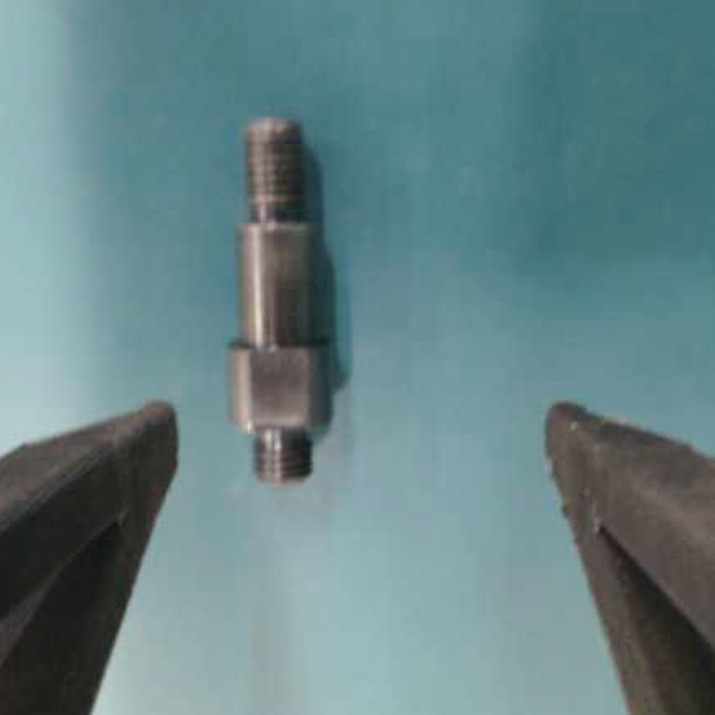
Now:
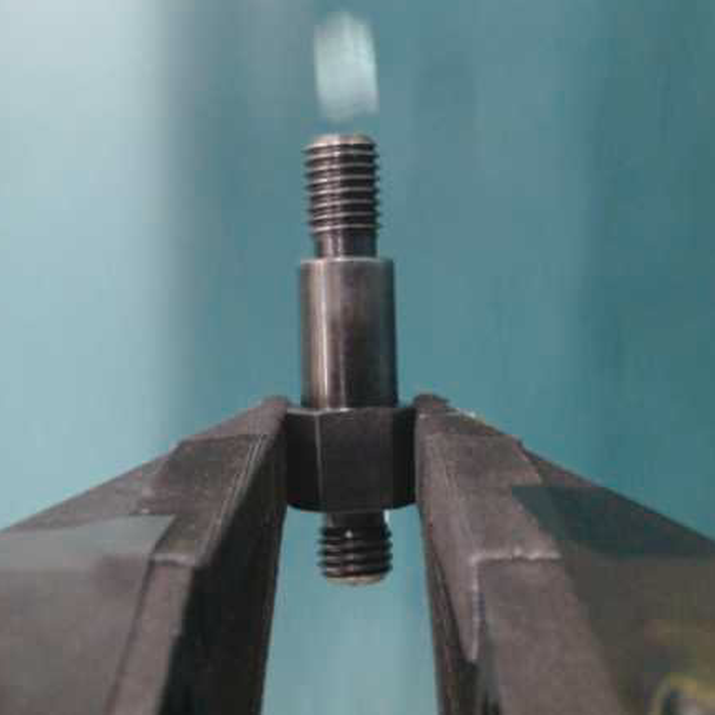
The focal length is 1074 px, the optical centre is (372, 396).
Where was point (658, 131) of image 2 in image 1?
out of view
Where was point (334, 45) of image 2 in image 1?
out of view
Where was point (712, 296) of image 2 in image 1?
[640, 68]
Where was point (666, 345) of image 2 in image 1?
[585, 125]
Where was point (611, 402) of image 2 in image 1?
[522, 188]
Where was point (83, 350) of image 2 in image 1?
out of view
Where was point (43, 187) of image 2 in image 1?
out of view
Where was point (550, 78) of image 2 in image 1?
out of view
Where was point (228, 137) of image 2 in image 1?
out of view
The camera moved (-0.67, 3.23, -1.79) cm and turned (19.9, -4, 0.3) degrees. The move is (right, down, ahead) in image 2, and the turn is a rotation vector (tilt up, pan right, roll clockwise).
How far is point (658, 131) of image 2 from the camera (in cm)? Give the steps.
Same point in image 1: out of view, so can't triangulate
Depth by eye ≈ 23.9 cm
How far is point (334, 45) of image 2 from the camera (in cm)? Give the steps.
Same point in image 1: out of view, so can't triangulate
Depth by eye ≈ 23.5 cm
